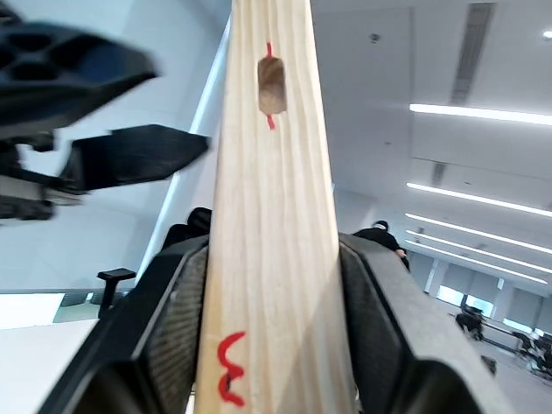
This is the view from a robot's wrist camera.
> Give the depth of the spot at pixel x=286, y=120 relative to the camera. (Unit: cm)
around 10.1 centimeters
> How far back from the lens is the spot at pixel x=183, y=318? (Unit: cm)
around 6.3 centimeters
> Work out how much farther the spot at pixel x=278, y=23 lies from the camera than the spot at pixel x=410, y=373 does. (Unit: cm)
around 7.3 centimeters
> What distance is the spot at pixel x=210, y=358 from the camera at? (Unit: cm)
around 6.7 centimeters
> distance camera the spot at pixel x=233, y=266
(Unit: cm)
around 7.8 centimeters
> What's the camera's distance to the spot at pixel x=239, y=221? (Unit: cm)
around 8.4 centimeters
